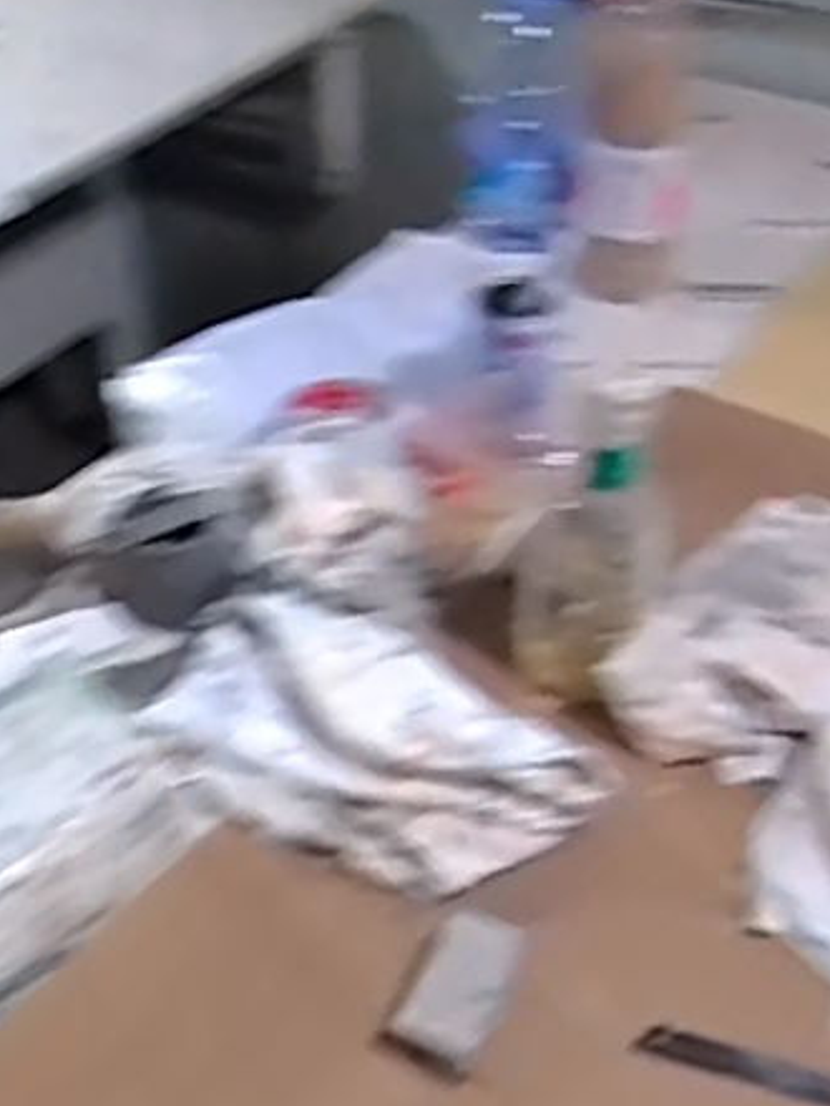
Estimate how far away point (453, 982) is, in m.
0.646
